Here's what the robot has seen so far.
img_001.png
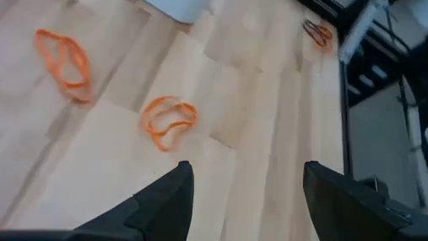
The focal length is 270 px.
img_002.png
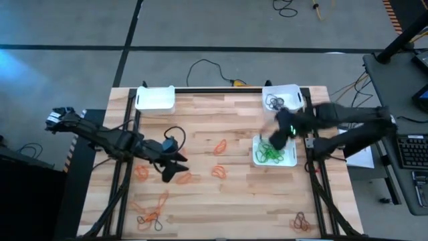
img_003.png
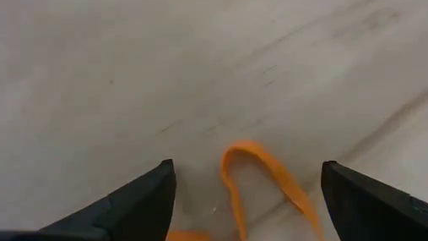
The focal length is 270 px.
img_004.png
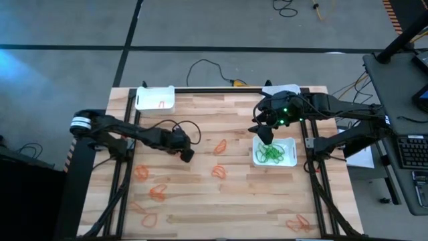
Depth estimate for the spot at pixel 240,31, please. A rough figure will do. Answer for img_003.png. 0.11 meters.
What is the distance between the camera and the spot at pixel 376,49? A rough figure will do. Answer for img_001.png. 0.66 meters.
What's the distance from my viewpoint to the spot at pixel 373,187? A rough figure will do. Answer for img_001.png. 0.36 meters.
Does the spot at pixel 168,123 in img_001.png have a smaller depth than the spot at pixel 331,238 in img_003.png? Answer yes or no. No.
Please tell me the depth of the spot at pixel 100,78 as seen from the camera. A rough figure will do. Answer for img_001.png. 0.31 meters.
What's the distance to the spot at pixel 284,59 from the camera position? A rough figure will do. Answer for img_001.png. 0.49 meters.
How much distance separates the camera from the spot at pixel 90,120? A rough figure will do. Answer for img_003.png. 0.11 meters.
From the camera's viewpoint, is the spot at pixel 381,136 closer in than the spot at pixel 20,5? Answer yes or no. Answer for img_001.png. No.
